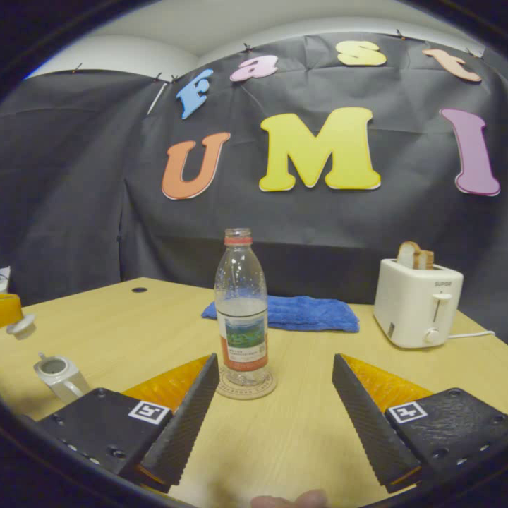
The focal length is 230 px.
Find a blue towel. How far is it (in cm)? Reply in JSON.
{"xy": [298, 312], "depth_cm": 50.0}
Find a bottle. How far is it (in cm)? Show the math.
Location: (242, 307)
Opposite edges: (216, 308), (267, 305)
Apparent size = sqrt((267 - 216)^2 + (308 - 305)^2) = 51 px
Real size ≈ 5.7 cm
Distance from the camera = focal length * real size / apparent size = 230 * 5.7 / 51 = 25.7 cm
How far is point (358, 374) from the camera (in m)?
0.109
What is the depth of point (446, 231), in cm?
44.1
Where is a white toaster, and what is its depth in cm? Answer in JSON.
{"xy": [418, 293], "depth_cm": 31.1}
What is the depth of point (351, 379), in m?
0.103
